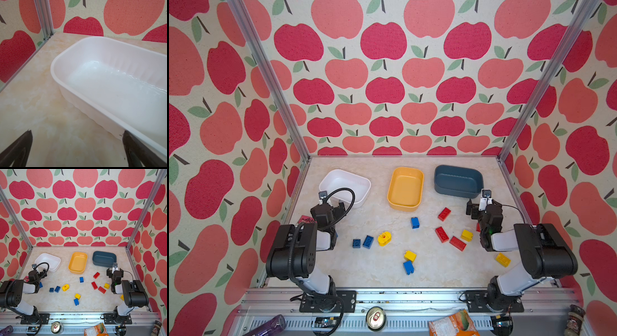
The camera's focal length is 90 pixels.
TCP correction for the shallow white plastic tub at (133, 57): Right: 12 centimetres and up: 4 centimetres
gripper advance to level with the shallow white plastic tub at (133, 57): 14 centimetres
